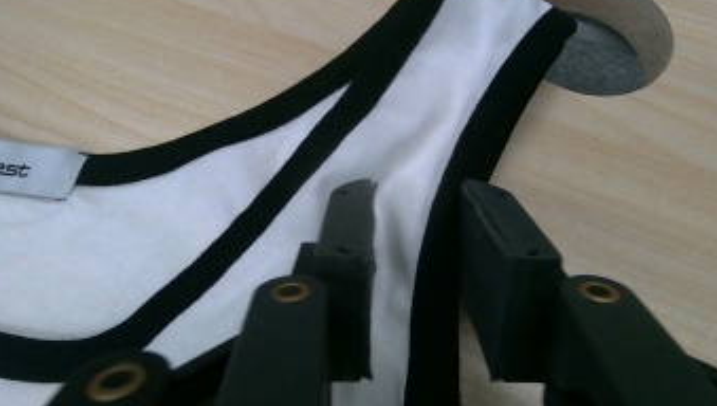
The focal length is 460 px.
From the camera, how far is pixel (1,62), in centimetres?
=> Pixel (1,62) sits about 14.5 cm away.
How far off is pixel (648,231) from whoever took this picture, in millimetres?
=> Roughly 114 mm.
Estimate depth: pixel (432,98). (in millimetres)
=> Looks like 116 mm.
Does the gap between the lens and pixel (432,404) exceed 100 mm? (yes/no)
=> no
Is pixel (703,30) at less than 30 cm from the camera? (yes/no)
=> yes
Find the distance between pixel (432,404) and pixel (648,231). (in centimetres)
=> Roughly 7.4 cm.
